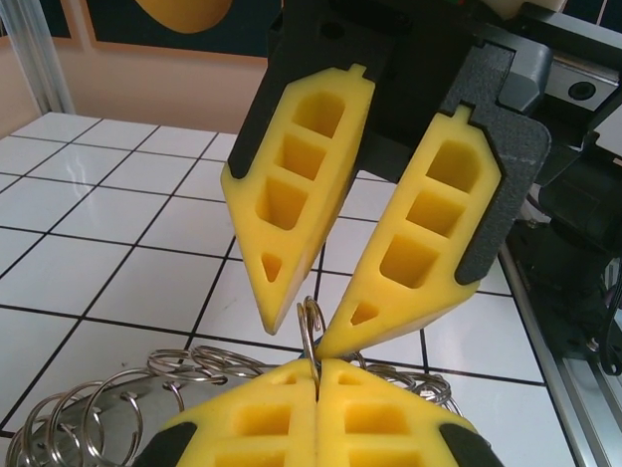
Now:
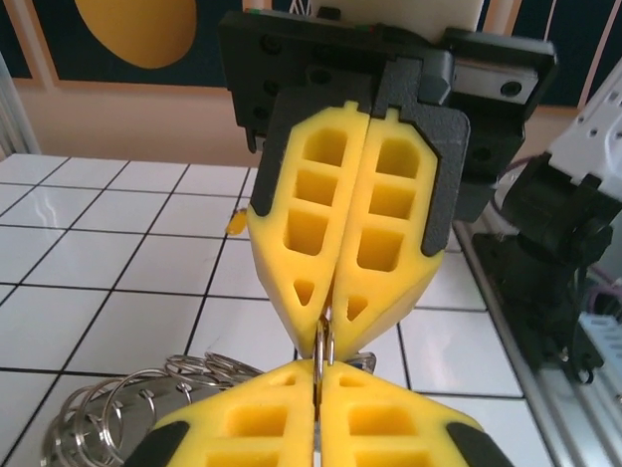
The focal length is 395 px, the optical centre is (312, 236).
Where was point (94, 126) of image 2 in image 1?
[127, 90]
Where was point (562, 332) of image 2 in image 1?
[591, 322]
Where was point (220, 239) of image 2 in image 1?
hidden
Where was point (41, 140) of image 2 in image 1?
[76, 101]
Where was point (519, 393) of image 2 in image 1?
[540, 379]
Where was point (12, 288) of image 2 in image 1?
[40, 236]
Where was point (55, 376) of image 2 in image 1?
[74, 322]
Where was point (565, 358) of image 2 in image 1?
[593, 349]
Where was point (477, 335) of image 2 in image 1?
[499, 318]
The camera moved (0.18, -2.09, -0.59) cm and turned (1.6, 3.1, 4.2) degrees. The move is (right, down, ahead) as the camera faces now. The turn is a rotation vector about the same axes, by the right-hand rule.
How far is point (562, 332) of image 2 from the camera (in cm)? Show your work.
Match in image 1: (591, 322)
Lens distortion: small
Corrected for the turn = (591, 322) rotated by (-1.6, -3.1, -4.2) degrees = (567, 311)
Shift in y = 311 − 332 = -21 px
Pixels from centre = 311 − 236 = 75 px
Depth = (focal length × move down − pixels from centre × move ahead) / shift = (395 × (-2.09) − 75 × (-0.59)) / (-21) = (-825.55 − (-44.25)) / (-21) = -781.3 / (-21) = 37.2 cm
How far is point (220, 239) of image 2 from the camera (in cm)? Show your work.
Match in image 1: hidden, so can't triangulate
Estimated depth ≈ 49.3 cm
